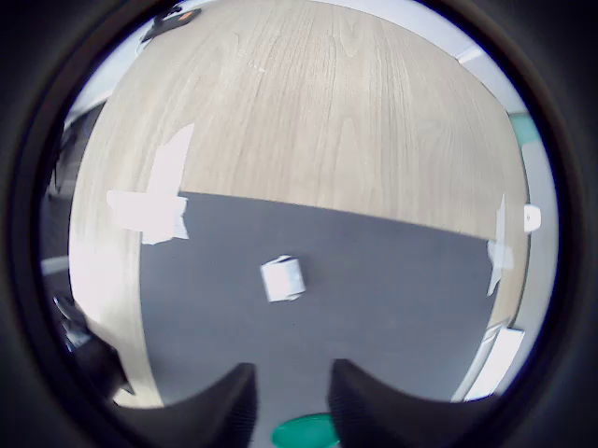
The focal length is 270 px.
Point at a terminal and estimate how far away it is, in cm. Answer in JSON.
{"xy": [282, 278], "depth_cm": 17.4}
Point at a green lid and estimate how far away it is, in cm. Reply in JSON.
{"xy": [307, 431], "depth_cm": 18.4}
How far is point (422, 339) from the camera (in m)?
0.205
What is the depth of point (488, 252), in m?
0.221
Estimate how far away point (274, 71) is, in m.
0.187
